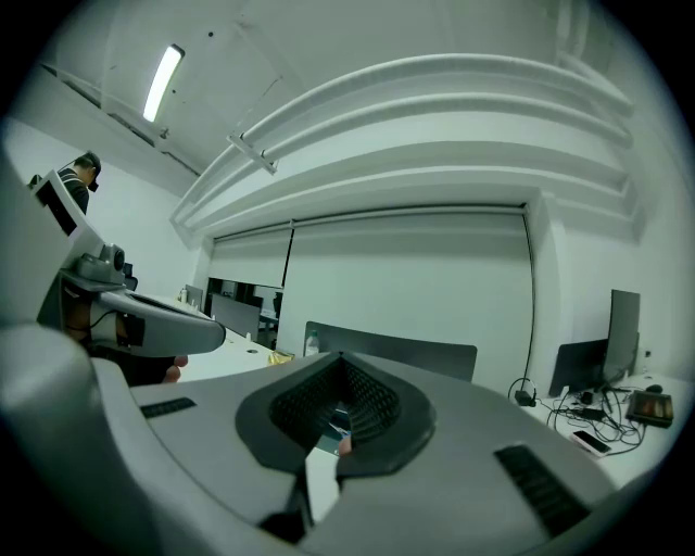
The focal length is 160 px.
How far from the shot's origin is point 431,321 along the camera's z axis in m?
0.84

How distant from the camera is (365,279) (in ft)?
3.48

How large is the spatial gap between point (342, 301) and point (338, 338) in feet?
1.16

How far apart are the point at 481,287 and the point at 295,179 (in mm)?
1472

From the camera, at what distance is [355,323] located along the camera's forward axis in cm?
102.6

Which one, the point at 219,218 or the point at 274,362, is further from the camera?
the point at 219,218

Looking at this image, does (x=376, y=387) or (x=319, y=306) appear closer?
(x=376, y=387)

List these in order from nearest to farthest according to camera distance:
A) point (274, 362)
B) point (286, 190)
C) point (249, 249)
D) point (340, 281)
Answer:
1. point (274, 362)
2. point (340, 281)
3. point (286, 190)
4. point (249, 249)

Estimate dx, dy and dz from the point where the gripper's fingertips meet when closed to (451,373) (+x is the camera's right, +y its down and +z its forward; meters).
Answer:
(0.436, 0.348, 0.434)

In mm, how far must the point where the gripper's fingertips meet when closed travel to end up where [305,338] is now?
803

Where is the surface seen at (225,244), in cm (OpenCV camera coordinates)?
(-171.7, -42.9, 199.7)

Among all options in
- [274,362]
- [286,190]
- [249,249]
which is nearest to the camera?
[274,362]

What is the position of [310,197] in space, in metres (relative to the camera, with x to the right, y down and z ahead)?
(-0.270, -0.585, 1.141)

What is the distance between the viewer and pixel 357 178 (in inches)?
39.95

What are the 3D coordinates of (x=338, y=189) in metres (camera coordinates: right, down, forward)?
(-0.054, -0.587, 1.043)

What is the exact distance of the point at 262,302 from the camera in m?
2.14

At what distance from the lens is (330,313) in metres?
1.11

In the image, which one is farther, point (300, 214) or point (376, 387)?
point (300, 214)

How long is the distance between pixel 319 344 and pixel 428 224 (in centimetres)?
96.9

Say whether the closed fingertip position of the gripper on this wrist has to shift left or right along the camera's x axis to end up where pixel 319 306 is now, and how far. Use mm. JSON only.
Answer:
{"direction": "left", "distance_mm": 184}

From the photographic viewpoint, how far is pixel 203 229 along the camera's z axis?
6.707 feet

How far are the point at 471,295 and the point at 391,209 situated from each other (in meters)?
0.75

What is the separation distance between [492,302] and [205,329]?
1112mm

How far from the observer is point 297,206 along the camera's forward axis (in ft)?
3.96

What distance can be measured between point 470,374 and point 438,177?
991 mm

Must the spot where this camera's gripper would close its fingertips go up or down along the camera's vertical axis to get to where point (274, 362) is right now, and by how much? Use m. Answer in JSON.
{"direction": "down", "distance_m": 0.370}

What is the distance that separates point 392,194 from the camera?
94.0 cm
